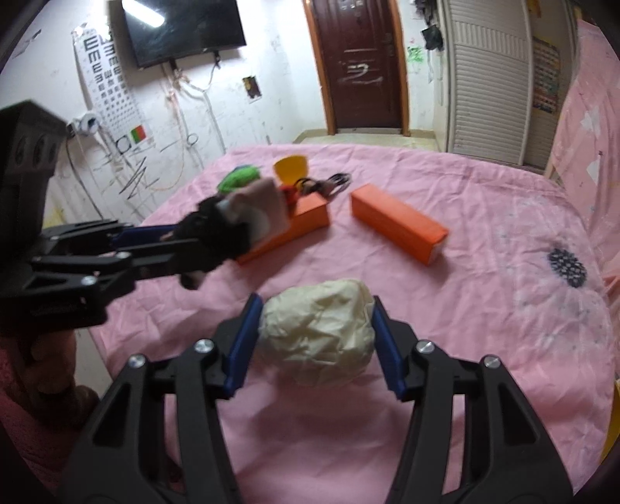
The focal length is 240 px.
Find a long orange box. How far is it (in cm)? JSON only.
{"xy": [414, 232], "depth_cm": 16.0}
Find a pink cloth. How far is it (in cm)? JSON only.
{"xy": [300, 445], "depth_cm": 8.9}
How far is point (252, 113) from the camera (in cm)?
160.1
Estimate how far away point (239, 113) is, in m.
1.46
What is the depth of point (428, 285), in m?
0.15
